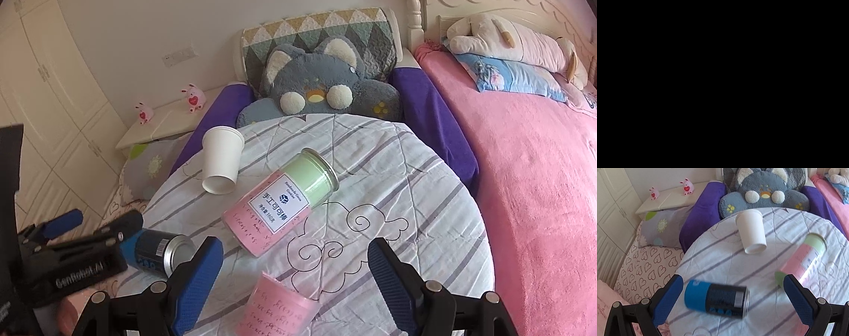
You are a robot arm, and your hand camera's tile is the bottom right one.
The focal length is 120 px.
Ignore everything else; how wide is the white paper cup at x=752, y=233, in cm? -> 5.9cm
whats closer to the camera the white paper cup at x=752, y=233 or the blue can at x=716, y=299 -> the blue can
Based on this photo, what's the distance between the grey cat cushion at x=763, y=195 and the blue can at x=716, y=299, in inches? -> 28.8in
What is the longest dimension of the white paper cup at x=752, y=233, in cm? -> 10.8cm
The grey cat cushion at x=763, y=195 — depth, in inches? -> 29.6in
